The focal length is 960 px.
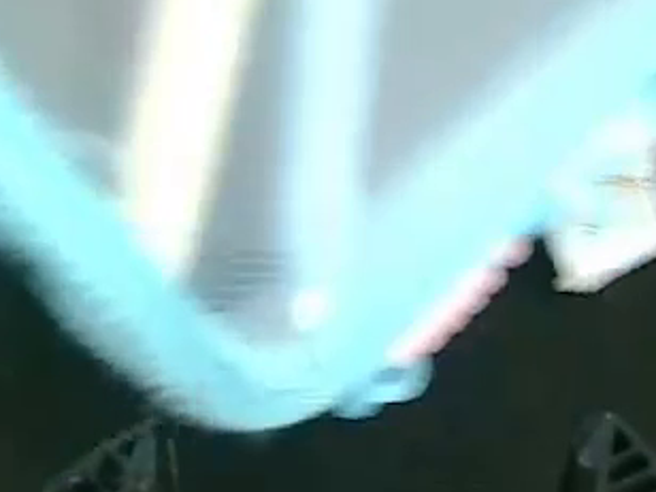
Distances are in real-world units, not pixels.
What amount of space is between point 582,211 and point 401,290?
0.155 feet

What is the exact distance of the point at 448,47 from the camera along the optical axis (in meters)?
0.173

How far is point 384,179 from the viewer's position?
6.72 inches

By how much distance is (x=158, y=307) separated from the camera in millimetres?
145

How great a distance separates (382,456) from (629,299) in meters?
0.065

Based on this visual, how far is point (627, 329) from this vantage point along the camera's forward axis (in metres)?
0.215

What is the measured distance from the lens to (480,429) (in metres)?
0.204

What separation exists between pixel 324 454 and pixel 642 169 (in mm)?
85

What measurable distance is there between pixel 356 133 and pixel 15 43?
5.8cm

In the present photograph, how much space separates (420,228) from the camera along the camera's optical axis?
175 mm

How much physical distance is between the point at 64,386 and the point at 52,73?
5.1 cm

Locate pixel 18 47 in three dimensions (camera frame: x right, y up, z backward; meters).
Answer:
(-0.045, 0.029, -0.141)

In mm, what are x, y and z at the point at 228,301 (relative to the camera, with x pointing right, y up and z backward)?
(-16, -9, -159)

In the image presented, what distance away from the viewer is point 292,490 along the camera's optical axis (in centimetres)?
18.6

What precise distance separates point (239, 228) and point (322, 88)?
0.089 ft

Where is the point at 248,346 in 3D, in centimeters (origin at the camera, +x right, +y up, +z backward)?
(-1.3, -1.6, -15.6)

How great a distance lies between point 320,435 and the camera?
0.611 feet

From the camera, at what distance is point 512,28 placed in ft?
0.585
